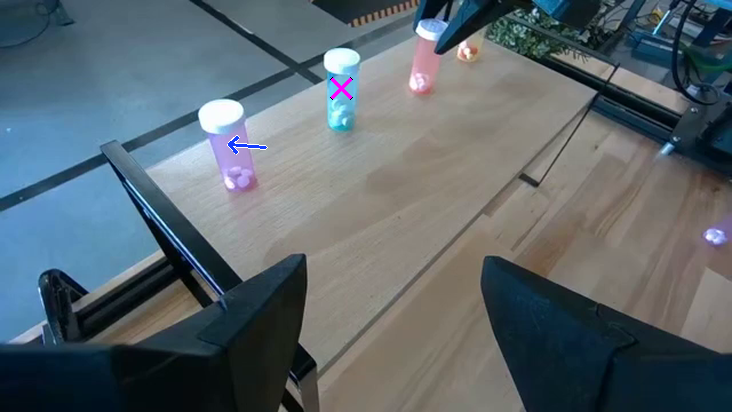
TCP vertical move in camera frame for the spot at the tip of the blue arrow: up
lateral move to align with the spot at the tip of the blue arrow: left by 99 millimetres
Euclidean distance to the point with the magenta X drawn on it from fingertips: 214 millimetres
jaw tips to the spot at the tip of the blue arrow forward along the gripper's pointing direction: 137 millimetres
